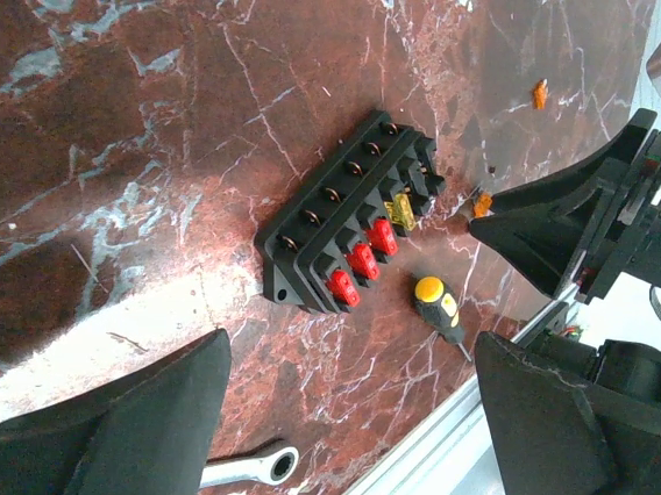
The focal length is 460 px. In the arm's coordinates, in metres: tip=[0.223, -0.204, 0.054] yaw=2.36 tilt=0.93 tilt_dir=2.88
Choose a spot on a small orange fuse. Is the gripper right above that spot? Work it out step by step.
Small orange fuse: pixel (540, 92)
Spot straight below the gripper: (227, 281)
Offset right in the image ≈ 0.297 m
Offset up in the image ≈ 0.055 m
Image right, in the arm's axes = (cos(yaw), sin(yaw)) = (cos(2.36), sin(2.36)) = (-0.710, 0.704)
Image up, in the arm's axes = (-sin(yaw), cos(yaw)) = (-0.704, -0.710)
Move = offset right × image right + offset up × image up = 0.297 × (-0.710, 0.704) + 0.055 × (-0.704, -0.710) = (-0.250, 0.170) m
New position = tip + move = (0.223, -0.204) + (-0.250, 0.170) = (-0.027, -0.034) m
Distance to move = √((-0.250)² + 0.170²) = 0.302 m
Lined up (within 0.02 m)? 0.302 ≥ 0.02, so no
